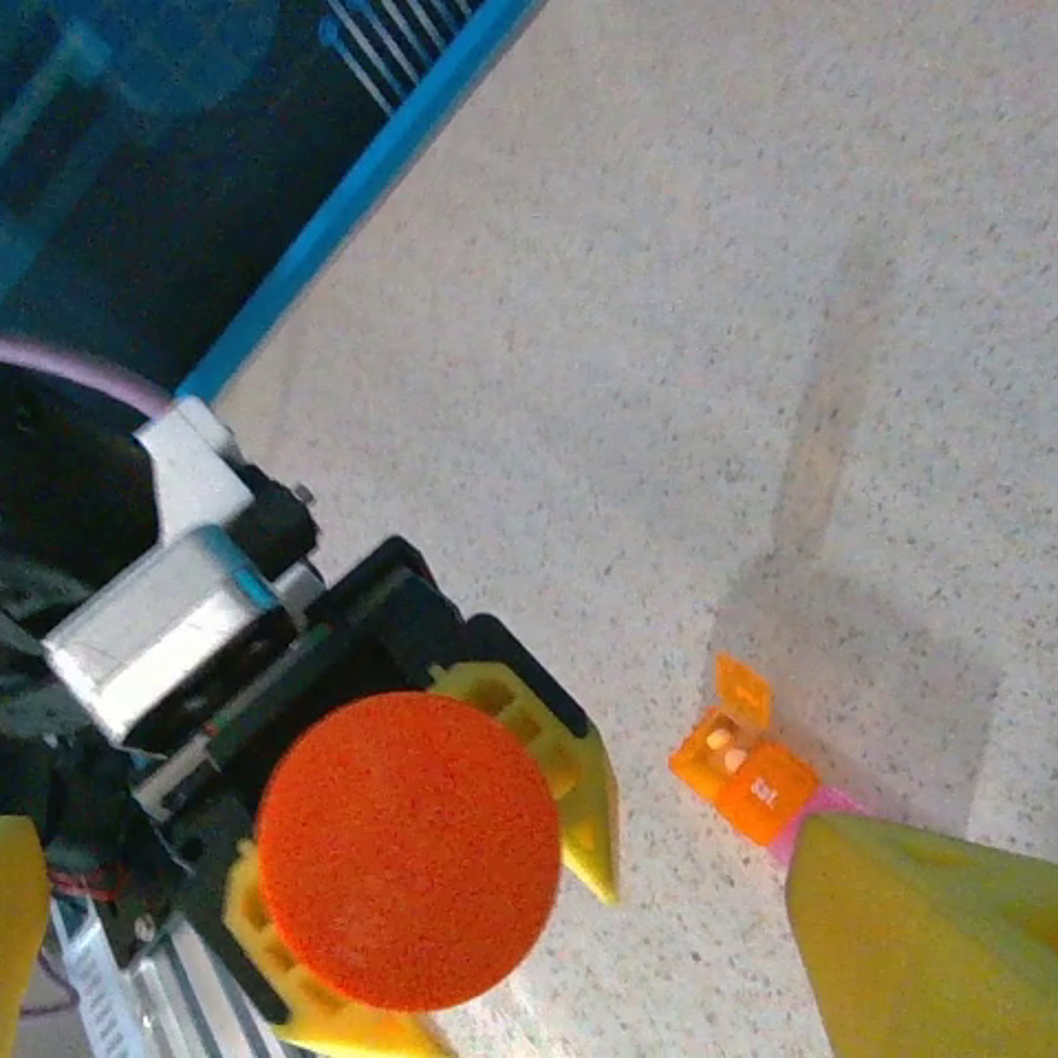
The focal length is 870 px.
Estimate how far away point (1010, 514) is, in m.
0.382
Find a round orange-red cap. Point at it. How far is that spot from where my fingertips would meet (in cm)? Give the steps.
Where the fingertips would meet: at (415, 858), depth ≈ 9.3 cm
Round orange-red cap: at (406, 821), depth ≈ 13.8 cm
Forward = object depth - fingertip depth = 13.8 - 9.3 = 4.5 cm
Right of the fingertips ≈ -0.1 cm
Down from the fingertips ≈ 1.1 cm
Distance = sqrt(forward^2 + right^2 + down^2) = sqrt(4.5^2 + (-0.1)^2 + 1.1^2) = 4.6 cm
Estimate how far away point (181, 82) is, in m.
0.674
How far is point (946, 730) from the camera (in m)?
0.364
